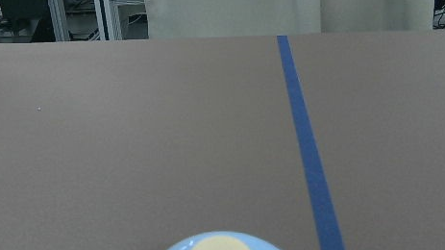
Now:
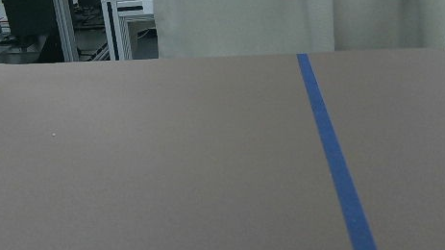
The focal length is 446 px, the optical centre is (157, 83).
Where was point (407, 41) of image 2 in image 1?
[393, 27]
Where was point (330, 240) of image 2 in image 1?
[292, 204]
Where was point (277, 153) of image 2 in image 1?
[250, 127]
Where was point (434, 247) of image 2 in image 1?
[388, 210]
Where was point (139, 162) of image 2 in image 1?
[120, 134]
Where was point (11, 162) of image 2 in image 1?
out of view
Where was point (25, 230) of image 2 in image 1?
[9, 195]
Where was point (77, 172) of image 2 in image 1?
[60, 144]
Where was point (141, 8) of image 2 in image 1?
out of view
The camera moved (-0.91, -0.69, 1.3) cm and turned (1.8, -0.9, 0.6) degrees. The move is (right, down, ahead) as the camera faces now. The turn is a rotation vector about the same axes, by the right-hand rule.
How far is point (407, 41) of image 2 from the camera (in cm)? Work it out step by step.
In image 1: (393, 27)
Lens distortion: small
Corrected for the turn = (393, 27) rotated by (-1.8, 0.9, -0.6) degrees = (401, 38)
Parallax in x = 401 − 407 = -6 px, too small to triangulate
Estimated depth ≈ 94.5 cm
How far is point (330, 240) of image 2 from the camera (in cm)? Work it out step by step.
In image 1: (292, 204)
Lens distortion: small
Corrected for the turn = (292, 204) rotated by (-1.8, 0.9, -0.6) degrees = (302, 218)
Parallax in x = 302 − 330 = -28 px
Pixels from centre = 302 − 157 = 145 px
Depth = (focal length × move right − pixels from centre × move ahead) / parallax = (446 × (-0.91) − 145 × 1.3) / (-28) = (-405.86 − 188.5) / (-28) = -594.36 / (-28) = 21.2 cm
